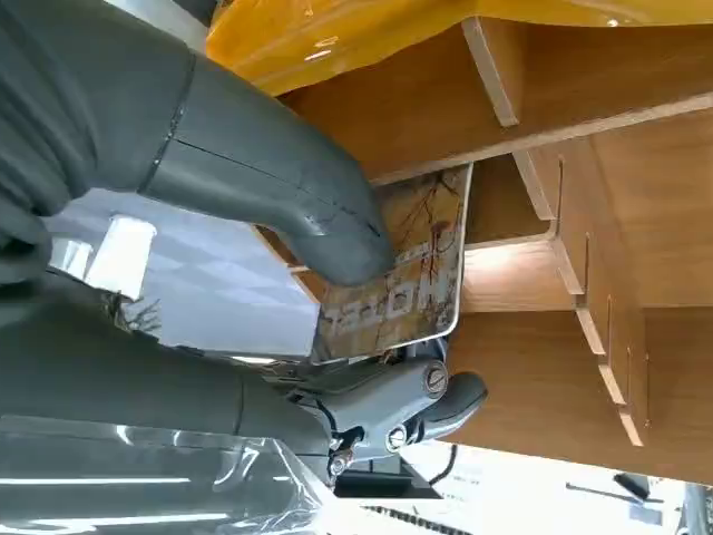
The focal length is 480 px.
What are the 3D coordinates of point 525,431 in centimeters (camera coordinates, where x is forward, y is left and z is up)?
(22.2, -8.0, -7.8)

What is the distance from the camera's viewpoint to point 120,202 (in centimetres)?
253.6

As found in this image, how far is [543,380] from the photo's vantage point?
22.7cm

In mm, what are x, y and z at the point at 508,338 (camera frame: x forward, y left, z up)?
(248, -80, -37)

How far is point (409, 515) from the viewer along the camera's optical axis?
5.170 meters

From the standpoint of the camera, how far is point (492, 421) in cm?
23.5

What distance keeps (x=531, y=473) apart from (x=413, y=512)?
1.342 meters

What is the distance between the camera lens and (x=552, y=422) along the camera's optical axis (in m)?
0.216

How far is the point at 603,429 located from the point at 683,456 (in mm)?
31

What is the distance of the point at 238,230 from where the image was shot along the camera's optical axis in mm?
2721

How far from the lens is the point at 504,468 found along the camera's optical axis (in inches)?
197.04

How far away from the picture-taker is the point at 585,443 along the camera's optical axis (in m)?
0.203

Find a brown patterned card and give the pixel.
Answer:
(411, 279)
